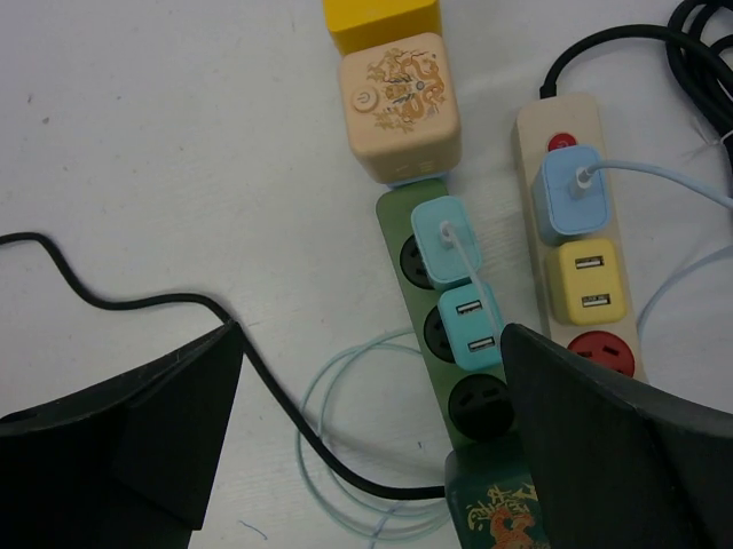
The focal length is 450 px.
distance, fingertips to the yellow plug-cube at [584, 277]: 116 mm
claw tip to the beige cube at [401, 108] distance: 127 mm
